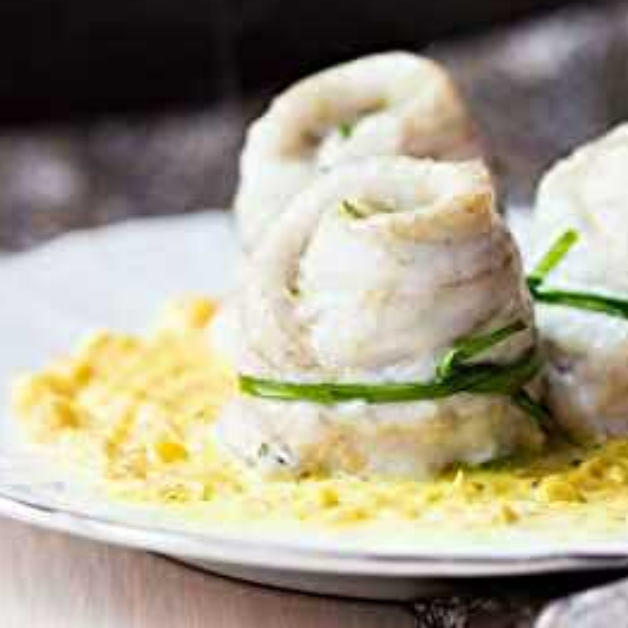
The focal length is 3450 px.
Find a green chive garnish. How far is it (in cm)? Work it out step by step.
Position in the image: (427, 389)
Edge pixels: (243, 391), (540, 370)
Span in the image = √((540 − 243)² + (391 − 370)²) = 298 px
True span ≈ 5.2 cm
Depth = focal length × true span ÷ span in the image = 3450 × 5.2 ÷ 298 = 60.2 cm
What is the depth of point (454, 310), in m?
0.60
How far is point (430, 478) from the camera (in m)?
0.60
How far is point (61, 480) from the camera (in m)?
0.61
